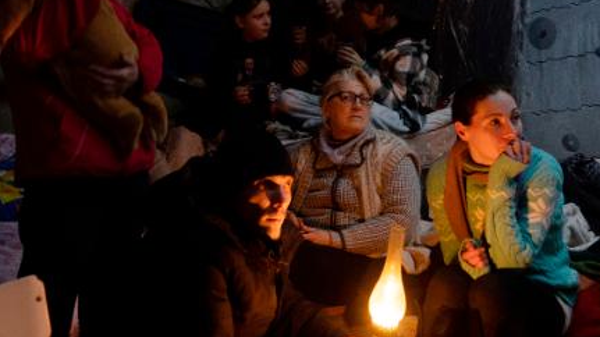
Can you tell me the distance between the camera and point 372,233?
3742 millimetres

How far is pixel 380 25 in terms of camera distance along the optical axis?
5.48 meters

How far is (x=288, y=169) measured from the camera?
2565mm

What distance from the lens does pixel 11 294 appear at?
201cm

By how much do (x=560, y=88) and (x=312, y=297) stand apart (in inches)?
94.2

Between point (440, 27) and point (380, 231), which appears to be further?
point (440, 27)

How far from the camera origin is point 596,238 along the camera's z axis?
388 centimetres

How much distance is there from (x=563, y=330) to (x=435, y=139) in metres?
2.10

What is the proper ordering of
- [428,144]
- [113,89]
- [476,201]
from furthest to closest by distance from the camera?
[428,144] → [476,201] → [113,89]

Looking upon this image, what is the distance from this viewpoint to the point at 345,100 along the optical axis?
3852 millimetres

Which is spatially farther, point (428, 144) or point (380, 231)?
point (428, 144)

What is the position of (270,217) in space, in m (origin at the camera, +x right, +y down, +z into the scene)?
(-0.09, 0.15, 2.56)

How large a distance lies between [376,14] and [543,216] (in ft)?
8.81

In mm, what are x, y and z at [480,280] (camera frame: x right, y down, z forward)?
(653, 404, 3063)

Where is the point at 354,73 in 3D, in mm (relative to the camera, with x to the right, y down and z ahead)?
(251, -439, 3907)

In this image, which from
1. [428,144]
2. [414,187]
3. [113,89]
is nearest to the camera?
[113,89]

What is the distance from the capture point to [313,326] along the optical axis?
9.22 ft

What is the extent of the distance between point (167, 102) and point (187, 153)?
966mm

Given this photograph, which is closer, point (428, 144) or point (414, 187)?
point (414, 187)

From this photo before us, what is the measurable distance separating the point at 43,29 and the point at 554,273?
78.0 inches

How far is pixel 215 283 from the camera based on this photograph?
249cm

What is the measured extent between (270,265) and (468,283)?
851 millimetres

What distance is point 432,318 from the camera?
2.86 m
